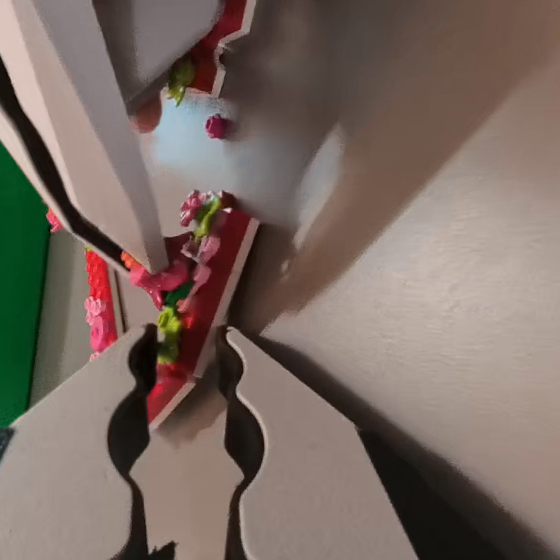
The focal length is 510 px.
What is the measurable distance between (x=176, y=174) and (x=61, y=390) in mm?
126

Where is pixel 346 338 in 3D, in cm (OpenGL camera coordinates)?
(1.4, -1.4, -12.0)

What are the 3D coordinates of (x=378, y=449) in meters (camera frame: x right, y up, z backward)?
(0.017, -0.031, -0.092)

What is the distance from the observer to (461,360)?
98mm

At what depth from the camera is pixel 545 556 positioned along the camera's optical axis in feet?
0.26

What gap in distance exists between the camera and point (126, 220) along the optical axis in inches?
4.96

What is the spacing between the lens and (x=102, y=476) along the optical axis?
0.246 ft

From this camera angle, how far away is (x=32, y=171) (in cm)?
14.1

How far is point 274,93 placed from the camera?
161mm

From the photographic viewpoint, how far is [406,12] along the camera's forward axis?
0.420ft

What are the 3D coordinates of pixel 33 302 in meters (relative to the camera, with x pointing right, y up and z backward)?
(-0.181, -0.016, -0.348)

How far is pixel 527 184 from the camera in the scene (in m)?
0.10

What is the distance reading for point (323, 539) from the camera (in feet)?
0.23
